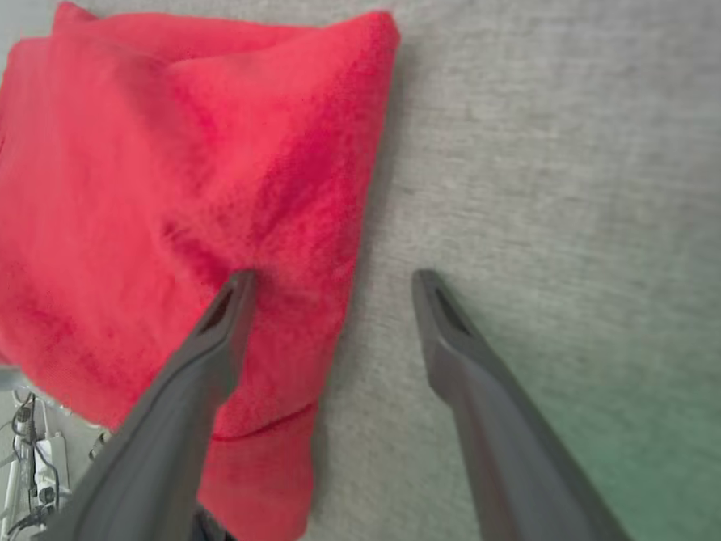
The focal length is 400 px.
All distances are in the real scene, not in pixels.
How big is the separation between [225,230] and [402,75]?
0.201 feet

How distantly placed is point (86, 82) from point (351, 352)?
116mm

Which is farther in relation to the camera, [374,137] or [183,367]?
[374,137]

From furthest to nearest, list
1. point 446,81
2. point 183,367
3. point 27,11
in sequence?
point 27,11
point 446,81
point 183,367

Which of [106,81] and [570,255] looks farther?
[106,81]

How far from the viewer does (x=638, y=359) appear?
0.082 meters

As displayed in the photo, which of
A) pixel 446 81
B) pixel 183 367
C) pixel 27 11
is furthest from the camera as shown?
pixel 27 11

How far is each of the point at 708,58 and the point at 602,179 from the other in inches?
1.07

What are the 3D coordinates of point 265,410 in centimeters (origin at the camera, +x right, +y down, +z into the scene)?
(-2.7, 3.9, 11.0)

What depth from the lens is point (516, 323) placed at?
0.092 meters

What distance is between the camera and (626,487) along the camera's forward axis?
0.084m

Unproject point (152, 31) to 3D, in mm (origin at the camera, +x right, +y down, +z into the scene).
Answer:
(-71, -82, 125)

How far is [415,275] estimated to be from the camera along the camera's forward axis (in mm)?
101

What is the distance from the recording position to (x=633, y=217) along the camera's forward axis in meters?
0.080

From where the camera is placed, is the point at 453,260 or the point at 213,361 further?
the point at 453,260

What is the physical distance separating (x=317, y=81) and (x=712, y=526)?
0.123 metres

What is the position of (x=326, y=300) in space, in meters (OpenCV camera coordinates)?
(-0.010, 0.008, 0.108)

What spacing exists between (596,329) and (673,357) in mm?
14

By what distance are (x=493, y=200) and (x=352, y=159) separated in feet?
0.115

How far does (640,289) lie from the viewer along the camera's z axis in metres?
0.080

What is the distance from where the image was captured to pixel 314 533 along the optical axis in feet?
0.419

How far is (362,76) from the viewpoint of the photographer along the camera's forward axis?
0.300 ft

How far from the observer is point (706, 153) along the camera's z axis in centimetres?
7.4
